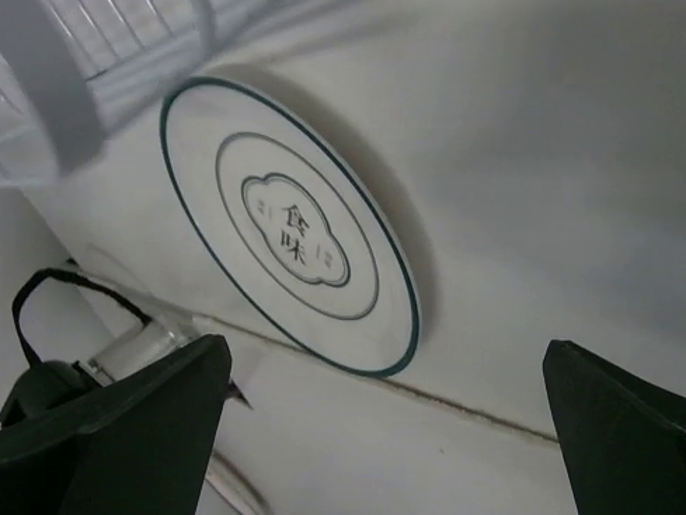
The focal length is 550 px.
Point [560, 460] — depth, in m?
0.261

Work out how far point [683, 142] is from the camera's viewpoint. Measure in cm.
13.8

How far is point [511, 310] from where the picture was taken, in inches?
8.9

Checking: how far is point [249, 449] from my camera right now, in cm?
75.3

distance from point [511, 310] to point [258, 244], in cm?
17.4

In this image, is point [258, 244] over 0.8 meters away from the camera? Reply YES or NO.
NO.

